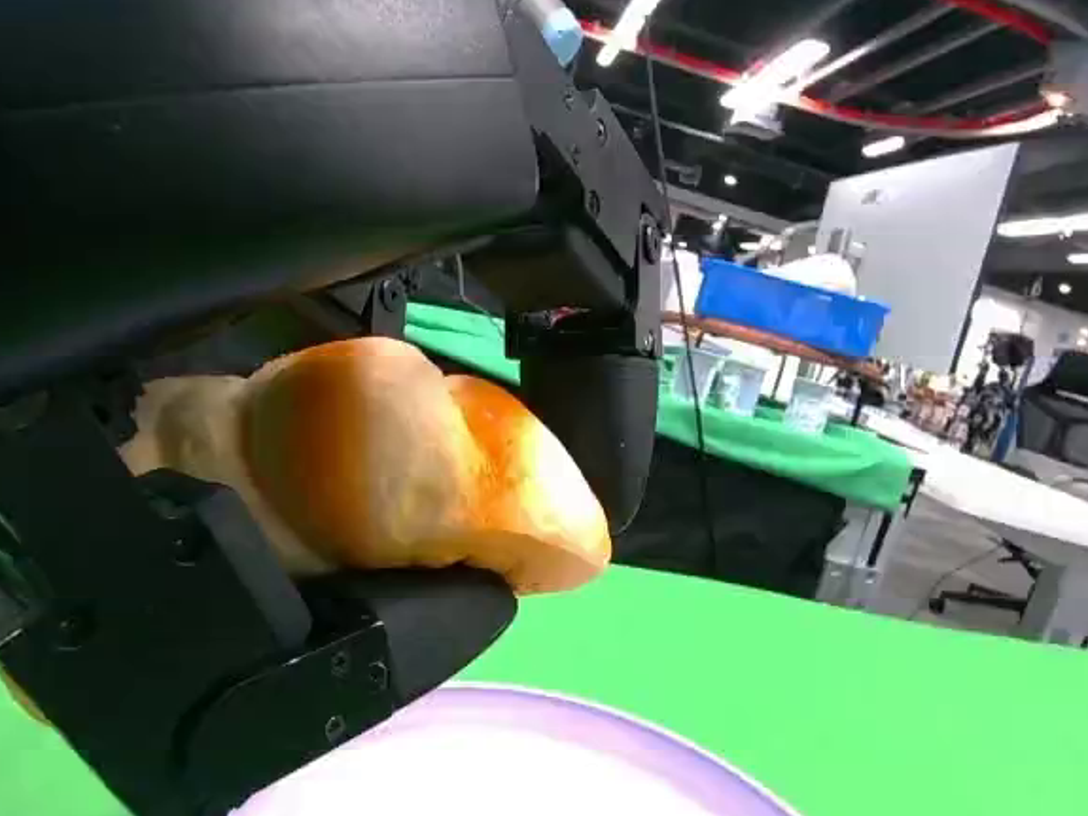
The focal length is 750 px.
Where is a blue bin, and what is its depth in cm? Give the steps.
Position in the image: (771, 311)
Endpoints: (701, 286), (878, 334)
Apparent size = sqrt((878 - 701)^2 + (334 - 286)^2) = 183 px
True size ≈ 22.4 cm
Depth = focal length * true size / apparent size = 750 * 22.4 / 183 = 91.8 cm
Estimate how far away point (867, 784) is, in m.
0.32
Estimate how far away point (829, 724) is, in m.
0.37
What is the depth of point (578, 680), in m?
0.35
